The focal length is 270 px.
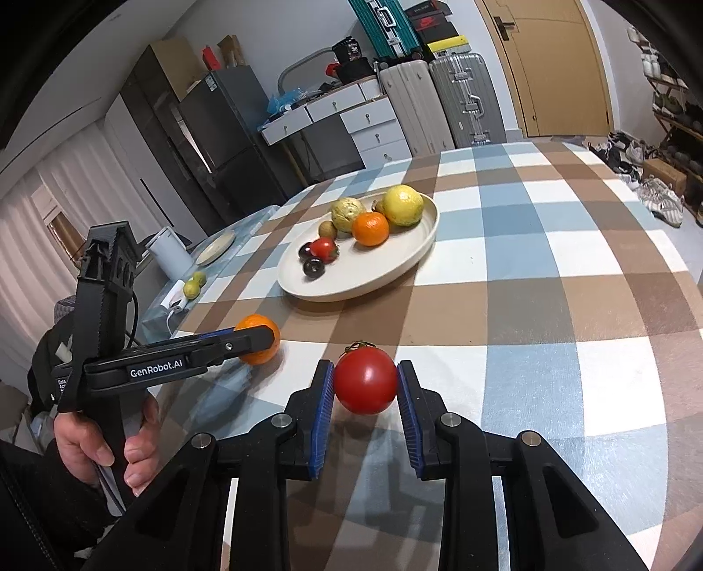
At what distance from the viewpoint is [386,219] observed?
34.0cm

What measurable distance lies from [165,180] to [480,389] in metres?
4.256

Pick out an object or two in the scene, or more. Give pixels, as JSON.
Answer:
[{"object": "orange", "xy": [258, 321]}]

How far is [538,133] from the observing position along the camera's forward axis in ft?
6.661

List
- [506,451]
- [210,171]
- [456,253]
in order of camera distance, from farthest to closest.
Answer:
[210,171]
[456,253]
[506,451]

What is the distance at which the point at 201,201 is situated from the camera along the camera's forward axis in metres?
2.957

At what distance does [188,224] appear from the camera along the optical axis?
3.216 m

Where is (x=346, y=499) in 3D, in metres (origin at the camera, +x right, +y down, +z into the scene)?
(-0.012, 0.136, 0.151)

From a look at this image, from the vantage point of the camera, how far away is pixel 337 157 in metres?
2.706

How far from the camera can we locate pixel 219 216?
3082 mm

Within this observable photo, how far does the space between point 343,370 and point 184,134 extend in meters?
3.545

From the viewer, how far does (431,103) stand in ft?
5.017

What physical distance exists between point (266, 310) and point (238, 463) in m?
0.318

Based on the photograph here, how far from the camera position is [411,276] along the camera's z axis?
0.290m

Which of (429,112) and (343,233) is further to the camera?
(429,112)

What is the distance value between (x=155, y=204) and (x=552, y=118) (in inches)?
206.28

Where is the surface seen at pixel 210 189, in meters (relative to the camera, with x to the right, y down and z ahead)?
(-1.917, -1.425, 2.748)
